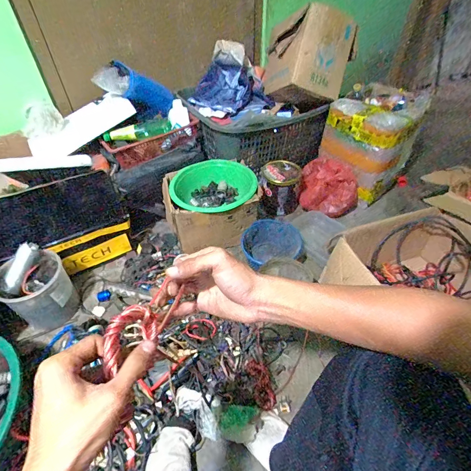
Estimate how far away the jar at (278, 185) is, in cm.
119.3
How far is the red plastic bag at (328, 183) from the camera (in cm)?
120.0
